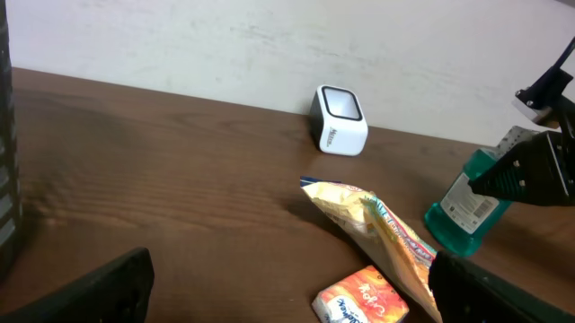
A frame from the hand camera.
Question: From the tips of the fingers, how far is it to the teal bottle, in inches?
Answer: 13.4

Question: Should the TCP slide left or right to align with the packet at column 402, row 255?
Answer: right

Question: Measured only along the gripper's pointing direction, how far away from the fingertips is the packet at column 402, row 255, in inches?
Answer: 5.3

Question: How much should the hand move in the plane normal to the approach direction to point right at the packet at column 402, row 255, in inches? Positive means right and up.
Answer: (4.2, -4.9)

